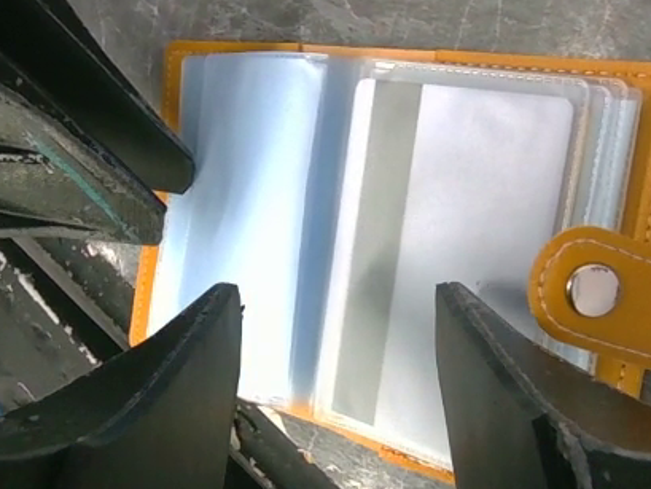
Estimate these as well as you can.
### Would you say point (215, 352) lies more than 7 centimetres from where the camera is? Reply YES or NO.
YES

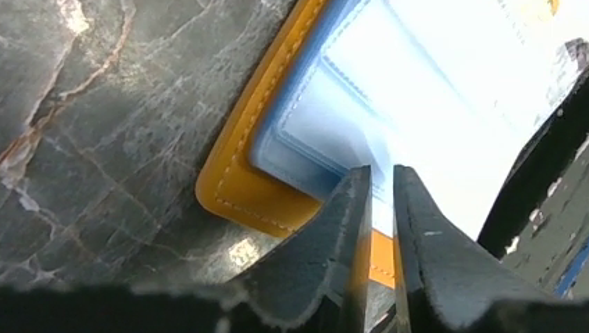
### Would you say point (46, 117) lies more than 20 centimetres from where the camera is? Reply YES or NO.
NO

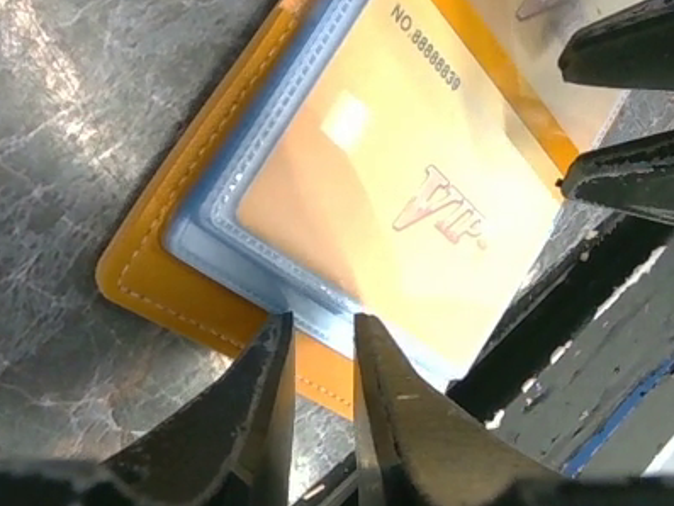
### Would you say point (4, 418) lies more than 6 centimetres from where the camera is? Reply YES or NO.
YES

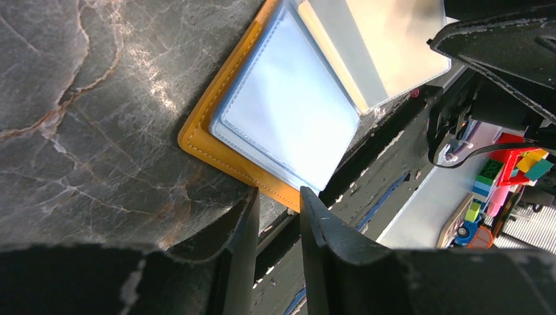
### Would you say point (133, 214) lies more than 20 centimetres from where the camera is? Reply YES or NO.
NO

